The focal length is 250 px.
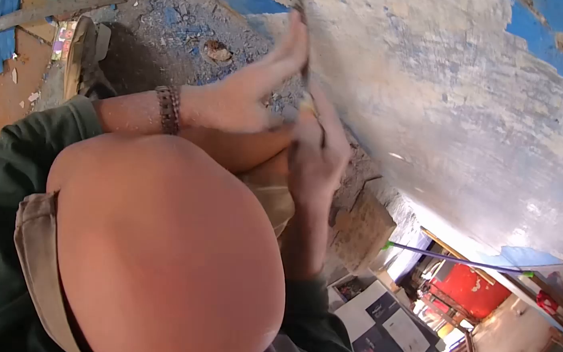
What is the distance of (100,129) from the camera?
0.164m

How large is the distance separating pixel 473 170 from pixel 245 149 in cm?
41.3

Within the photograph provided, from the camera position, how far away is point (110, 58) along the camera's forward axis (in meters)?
0.300

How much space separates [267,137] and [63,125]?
0.997ft

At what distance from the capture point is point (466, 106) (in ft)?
0.719

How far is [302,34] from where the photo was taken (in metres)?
0.233

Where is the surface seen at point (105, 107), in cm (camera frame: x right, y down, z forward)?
(-15.7, -6.0, 17.4)

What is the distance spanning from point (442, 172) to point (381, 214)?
46.6cm

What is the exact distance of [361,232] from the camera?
37.79 inches

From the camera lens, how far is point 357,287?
144.1 cm

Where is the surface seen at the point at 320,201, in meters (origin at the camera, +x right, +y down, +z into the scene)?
(0.040, 0.026, 0.253)

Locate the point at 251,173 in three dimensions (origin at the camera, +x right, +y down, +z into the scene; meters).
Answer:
(-0.054, -0.005, 0.442)

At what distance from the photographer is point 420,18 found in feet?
0.505

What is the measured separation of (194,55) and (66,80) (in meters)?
0.229

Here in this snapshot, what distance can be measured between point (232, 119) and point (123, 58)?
0.271m

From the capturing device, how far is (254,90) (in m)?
0.230

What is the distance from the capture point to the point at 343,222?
103.5 centimetres
